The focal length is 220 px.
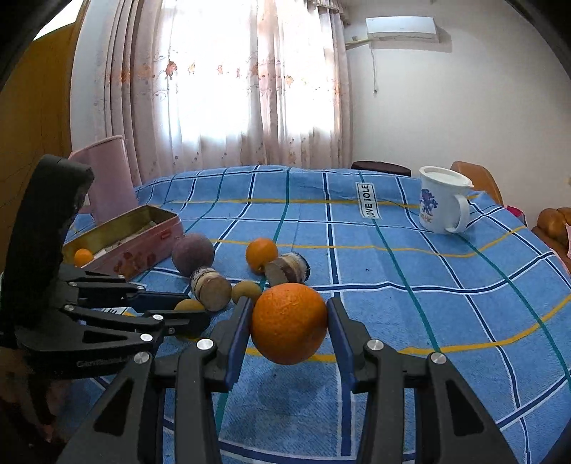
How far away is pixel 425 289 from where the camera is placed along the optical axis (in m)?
0.19

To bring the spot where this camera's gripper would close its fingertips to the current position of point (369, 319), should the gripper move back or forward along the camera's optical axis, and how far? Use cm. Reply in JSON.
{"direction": "forward", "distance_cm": 3.6}

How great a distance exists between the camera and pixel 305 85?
155.3 centimetres

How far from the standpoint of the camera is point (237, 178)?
0.46 meters

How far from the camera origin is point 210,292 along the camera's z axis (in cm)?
17.8

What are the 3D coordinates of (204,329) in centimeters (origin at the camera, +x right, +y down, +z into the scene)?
(-6.5, 6.6, 15.4)

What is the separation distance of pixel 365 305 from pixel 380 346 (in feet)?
0.36

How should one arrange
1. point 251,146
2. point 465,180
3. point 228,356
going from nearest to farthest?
point 228,356
point 465,180
point 251,146

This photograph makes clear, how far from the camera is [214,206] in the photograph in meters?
0.43

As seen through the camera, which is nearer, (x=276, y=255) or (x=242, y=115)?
(x=276, y=255)

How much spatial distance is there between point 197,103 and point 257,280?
127.1cm

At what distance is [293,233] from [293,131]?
161.8 cm

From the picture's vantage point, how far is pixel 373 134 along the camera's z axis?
2130 millimetres

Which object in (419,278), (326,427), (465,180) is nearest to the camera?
(326,427)

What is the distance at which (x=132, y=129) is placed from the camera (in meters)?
0.80

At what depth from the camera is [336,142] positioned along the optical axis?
2070 mm

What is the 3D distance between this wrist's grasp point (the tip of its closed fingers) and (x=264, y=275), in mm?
110

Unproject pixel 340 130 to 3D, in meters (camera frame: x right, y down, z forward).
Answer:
(0.559, -1.229, 2.054)

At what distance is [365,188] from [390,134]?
2.20 meters

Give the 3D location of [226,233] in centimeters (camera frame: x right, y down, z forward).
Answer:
(-9.2, -1.8, 32.0)

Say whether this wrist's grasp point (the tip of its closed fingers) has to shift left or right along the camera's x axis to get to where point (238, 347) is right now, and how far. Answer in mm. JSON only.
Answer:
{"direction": "left", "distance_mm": 21}

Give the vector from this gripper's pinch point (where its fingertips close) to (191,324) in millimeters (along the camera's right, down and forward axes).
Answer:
(-72, 22, 14)

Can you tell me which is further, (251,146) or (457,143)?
(457,143)

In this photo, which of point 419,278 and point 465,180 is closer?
point 419,278

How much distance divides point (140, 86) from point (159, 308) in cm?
122.2

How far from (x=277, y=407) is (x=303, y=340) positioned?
0.06 meters

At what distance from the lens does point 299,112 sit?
1625 millimetres
